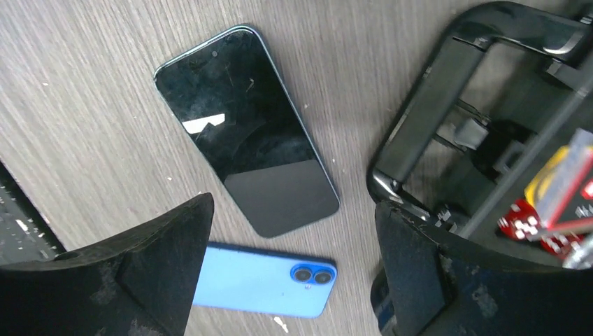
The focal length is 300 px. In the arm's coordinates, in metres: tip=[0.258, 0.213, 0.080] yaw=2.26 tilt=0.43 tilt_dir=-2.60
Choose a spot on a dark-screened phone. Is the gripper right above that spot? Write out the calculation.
Dark-screened phone: pixel (245, 134)
Where the gripper would land: (287, 151)
Offset right in the image: about -0.027 m
Offset up in the image: about 0.013 m
Image right, in the arm's axes = (cos(yaw), sin(yaw)) = (cos(2.26), sin(2.26)) = (-0.636, 0.772)
Image up, in the arm's axes = (-sin(yaw), cos(yaw)) = (-0.772, -0.636)
Move = offset right * image right + offset up * image up = -0.027 * (-0.636, 0.772) + 0.013 * (-0.772, -0.636) = (0.007, -0.029) m
Goal = tip + move = (0.258, 0.213) + (0.007, -0.029) = (0.265, 0.184) m
Distance to move = sqrt(0.007^2 + (-0.029)^2) = 0.030 m
Lined up (within 0.02 m)? 0.030 >= 0.02, so no
